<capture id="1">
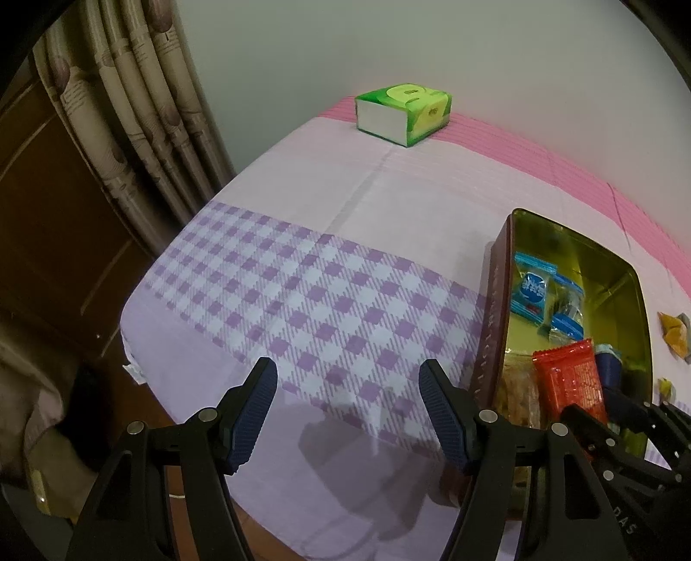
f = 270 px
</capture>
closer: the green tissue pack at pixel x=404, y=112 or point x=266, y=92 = green tissue pack at pixel x=404, y=112
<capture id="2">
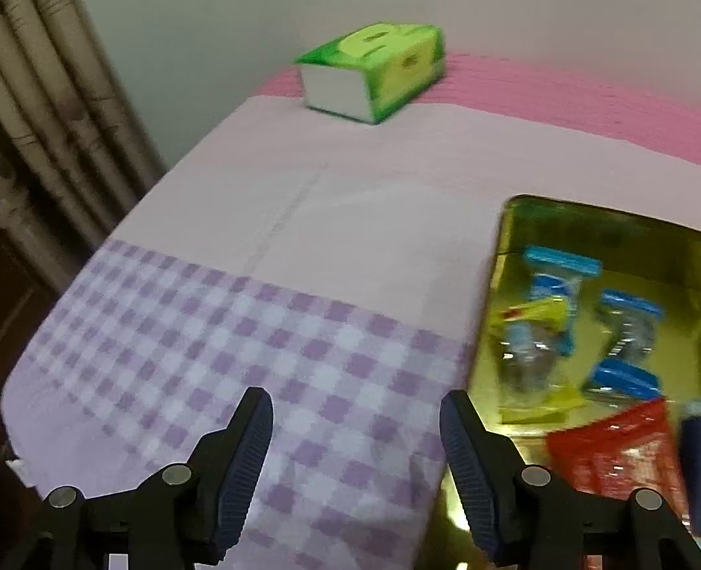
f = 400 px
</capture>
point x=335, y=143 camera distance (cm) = 34.1
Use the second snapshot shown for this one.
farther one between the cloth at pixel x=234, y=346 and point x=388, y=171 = point x=388, y=171
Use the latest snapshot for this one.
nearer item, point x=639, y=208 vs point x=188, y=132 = point x=639, y=208
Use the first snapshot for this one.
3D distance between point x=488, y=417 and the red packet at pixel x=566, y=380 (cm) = 12.3
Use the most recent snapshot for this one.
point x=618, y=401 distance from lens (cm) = 16.0
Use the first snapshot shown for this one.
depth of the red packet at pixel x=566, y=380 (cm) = 12.9
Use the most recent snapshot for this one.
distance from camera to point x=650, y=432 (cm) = 12.6
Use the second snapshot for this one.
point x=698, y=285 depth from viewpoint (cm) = 18.5
